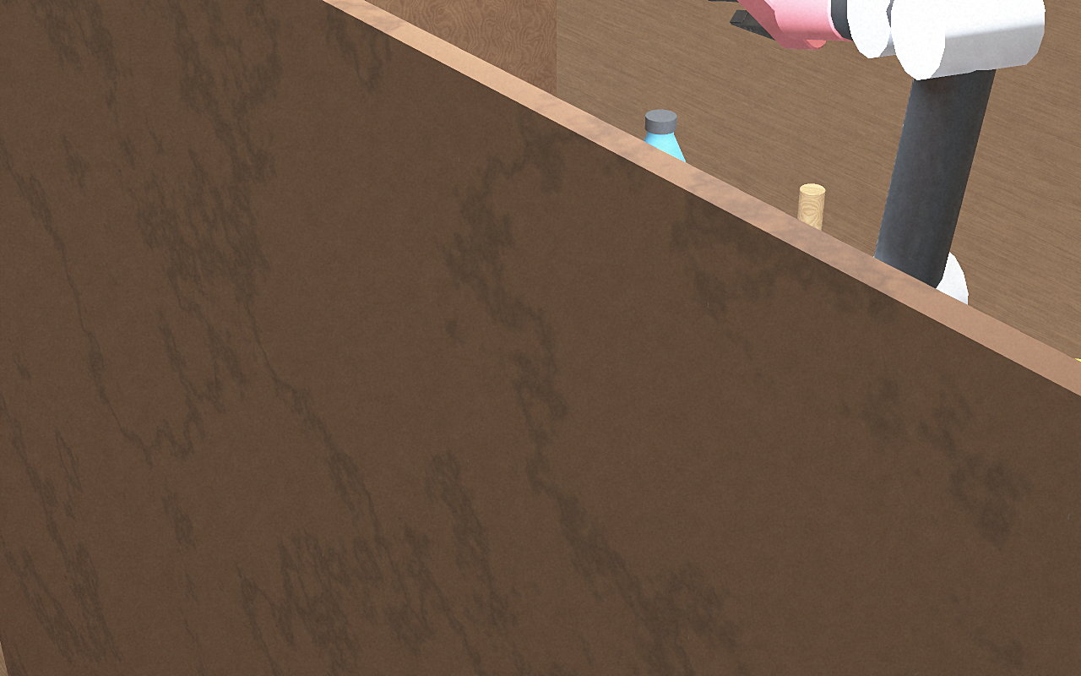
Would you say the spot at pixel (x=694, y=386) lies more than 1 ft from where the camera is? Answer in JSON. Answer: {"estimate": true}
Depth to the spot at pixel (x=940, y=83), please. Report lengths in feet. Round it. Answer in JSON. Answer: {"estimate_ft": 4}
Would you say the spot at pixel (x=947, y=229) lies more than 3 ft from where the camera is? Answer in JSON. Answer: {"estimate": true}
Would you say the spot at pixel (x=887, y=123) lies more than 8 ft from where the camera is? Answer in JSON. Answer: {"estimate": true}
Is the spot at pixel (x=875, y=19) further away from the camera than the spot at pixel (x=972, y=40)? Answer in JSON. Answer: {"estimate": true}
Depth reading at the spot at pixel (x=411, y=162) (feet)? Round it. Answer in JSON. Answer: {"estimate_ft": 3}
